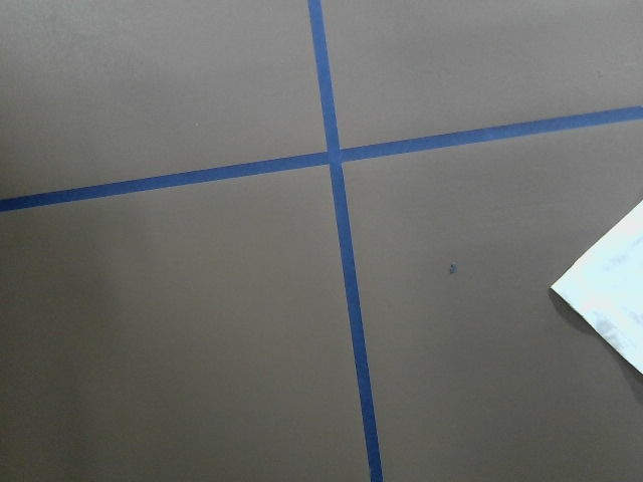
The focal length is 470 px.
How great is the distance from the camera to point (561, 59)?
0.350 m

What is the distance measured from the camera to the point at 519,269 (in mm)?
357

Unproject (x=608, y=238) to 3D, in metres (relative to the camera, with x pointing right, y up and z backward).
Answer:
(0.215, 0.004, -0.351)

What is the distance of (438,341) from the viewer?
0.363m

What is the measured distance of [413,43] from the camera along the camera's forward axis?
0.357m

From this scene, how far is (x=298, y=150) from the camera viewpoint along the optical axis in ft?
1.203

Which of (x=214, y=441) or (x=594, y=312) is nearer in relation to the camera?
(x=594, y=312)

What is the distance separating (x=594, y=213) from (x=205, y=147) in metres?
0.303

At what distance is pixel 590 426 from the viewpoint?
35.7 centimetres

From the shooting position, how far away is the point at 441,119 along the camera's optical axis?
358mm

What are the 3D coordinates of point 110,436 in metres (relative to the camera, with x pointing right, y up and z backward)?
(-0.175, -0.159, -0.385)

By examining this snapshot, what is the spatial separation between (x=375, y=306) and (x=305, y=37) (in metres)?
0.217

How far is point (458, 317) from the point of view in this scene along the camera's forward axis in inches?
14.24

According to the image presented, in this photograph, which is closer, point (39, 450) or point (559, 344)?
point (559, 344)

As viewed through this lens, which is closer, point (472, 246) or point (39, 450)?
point (472, 246)

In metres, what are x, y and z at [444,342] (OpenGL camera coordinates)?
(0.095, -0.077, -0.363)

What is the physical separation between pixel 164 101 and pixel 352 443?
31.0 centimetres

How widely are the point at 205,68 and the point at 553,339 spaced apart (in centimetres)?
34.3

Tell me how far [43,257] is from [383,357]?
0.289 metres

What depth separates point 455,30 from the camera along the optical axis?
0.355 m

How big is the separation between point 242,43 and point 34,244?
23.6 centimetres
